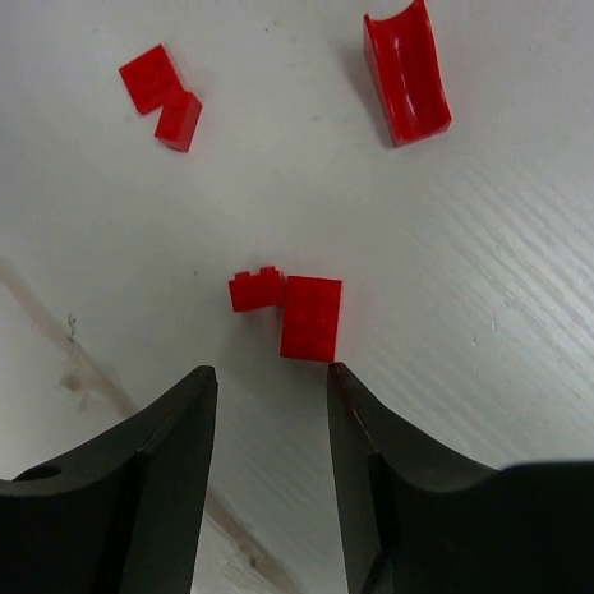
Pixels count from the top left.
How much left-right adjustment before the fingers are lined up with the red lego seen at column 313, row 299?
=> 1.3 cm to the right.
How far ahead of the fingertips is the red lego seen at column 313, row 299, measured along the gripper's pointing direction?
=> 1.6 cm.
